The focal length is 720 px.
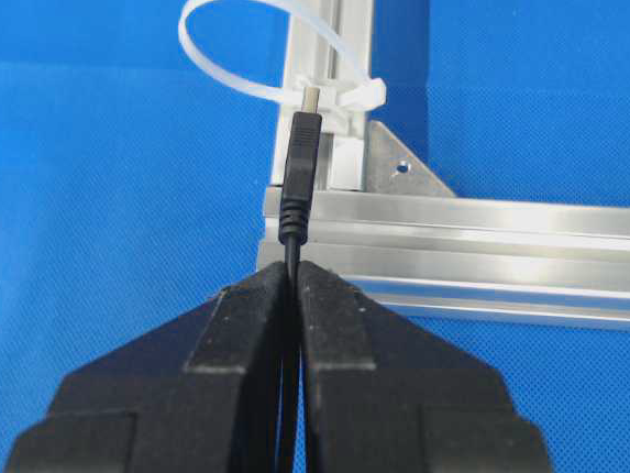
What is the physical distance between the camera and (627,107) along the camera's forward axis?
0.267m

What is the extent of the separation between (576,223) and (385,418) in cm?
16.0

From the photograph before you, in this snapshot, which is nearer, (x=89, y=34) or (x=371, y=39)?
(x=371, y=39)

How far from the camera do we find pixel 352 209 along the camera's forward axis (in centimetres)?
21.8

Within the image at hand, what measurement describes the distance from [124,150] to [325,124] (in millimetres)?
82

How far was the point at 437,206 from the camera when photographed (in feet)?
0.716

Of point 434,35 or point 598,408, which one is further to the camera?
point 434,35

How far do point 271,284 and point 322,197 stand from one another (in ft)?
0.292

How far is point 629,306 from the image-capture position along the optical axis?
0.211 meters

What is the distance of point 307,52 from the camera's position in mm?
246

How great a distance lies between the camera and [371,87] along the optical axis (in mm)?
222

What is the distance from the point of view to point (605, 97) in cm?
26.9

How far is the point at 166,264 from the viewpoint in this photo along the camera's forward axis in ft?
0.789

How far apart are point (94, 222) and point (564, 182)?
165 millimetres

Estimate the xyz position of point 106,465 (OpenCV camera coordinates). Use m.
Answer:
(-0.019, 0.021, 0.066)

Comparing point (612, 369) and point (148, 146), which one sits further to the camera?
point (148, 146)

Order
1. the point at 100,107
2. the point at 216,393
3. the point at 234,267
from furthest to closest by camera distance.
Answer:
the point at 100,107, the point at 234,267, the point at 216,393

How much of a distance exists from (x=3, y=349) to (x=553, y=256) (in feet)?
0.577

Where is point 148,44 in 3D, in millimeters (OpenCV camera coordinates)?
(-66, -76, 284)

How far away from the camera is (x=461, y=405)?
7.7cm

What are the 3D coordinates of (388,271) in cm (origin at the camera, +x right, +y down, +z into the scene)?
(2.1, 1.0, 20.8)

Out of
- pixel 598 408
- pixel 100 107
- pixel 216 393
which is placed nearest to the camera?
pixel 216 393

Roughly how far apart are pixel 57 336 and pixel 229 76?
10.0 cm
